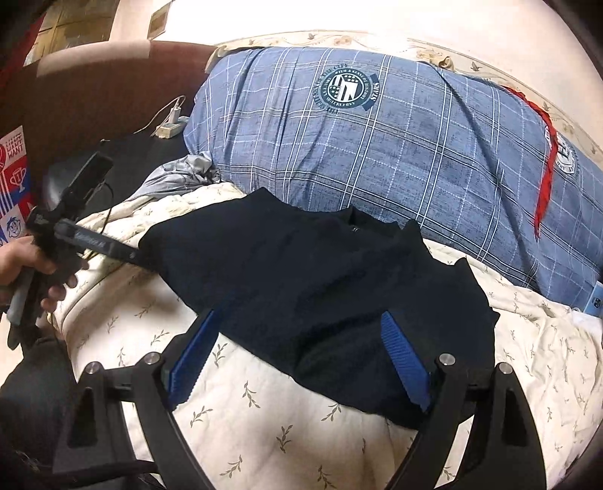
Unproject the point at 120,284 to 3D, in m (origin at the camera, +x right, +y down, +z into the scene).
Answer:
(-0.256, 0.053, 0.255)

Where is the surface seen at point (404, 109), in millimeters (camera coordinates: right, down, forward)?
(226, -298, 397)

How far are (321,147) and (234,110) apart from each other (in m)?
0.294

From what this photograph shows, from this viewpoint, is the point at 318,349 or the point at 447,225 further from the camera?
the point at 447,225

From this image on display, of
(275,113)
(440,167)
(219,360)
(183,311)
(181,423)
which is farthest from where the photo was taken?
(275,113)

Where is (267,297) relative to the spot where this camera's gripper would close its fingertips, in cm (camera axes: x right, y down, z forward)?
(-3.7, 2.0, 13.0)

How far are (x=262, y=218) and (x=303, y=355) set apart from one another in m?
0.248

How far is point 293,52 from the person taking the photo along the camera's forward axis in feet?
1.571

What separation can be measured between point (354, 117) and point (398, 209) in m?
0.223

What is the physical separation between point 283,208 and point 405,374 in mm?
391

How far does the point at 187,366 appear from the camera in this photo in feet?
0.243

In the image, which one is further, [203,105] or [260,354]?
[203,105]

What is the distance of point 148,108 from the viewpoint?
577 millimetres

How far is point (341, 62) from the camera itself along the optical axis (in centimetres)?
43.1

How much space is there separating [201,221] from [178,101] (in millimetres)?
576

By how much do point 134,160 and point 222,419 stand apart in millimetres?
663

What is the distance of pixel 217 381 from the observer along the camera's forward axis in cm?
18.3

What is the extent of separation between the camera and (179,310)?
244 millimetres

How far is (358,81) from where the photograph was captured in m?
0.423

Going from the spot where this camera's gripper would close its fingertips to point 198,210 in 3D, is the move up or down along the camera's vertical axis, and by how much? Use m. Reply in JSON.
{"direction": "up", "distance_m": 0.099}

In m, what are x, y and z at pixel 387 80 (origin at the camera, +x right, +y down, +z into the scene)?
(0.201, -0.381, 0.398)

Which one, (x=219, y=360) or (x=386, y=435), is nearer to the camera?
(x=386, y=435)

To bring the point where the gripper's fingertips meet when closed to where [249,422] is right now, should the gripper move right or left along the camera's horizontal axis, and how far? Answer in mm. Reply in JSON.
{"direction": "left", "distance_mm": 44}

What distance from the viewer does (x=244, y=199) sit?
1.412 ft

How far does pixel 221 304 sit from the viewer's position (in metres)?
0.242

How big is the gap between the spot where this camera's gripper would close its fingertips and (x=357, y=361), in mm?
107

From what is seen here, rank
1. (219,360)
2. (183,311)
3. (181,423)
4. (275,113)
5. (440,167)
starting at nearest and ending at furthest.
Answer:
1. (181,423)
2. (219,360)
3. (183,311)
4. (440,167)
5. (275,113)
